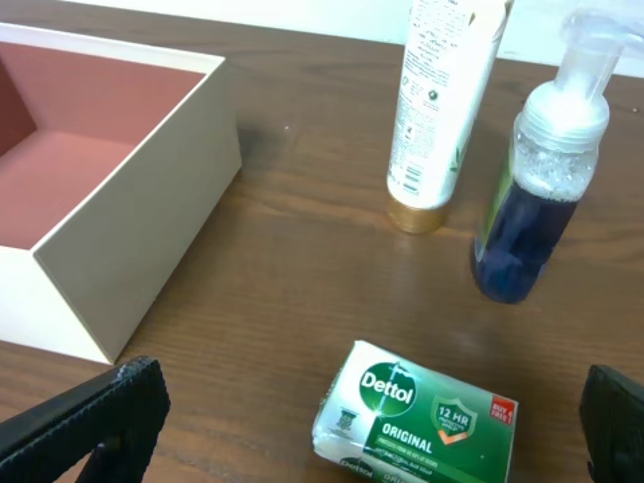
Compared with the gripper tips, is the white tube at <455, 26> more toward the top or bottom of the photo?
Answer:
top
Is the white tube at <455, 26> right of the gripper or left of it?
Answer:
right
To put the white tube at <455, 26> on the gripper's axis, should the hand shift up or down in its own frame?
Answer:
up
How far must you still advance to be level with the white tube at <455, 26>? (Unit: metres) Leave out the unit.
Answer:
0.176
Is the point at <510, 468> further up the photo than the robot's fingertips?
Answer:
no
